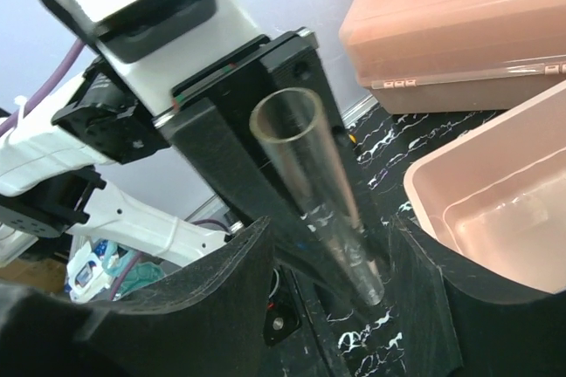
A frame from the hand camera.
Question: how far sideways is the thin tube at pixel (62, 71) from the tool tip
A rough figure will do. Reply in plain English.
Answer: 23 cm left.

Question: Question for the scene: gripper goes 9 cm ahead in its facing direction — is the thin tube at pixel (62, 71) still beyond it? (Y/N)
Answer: Y

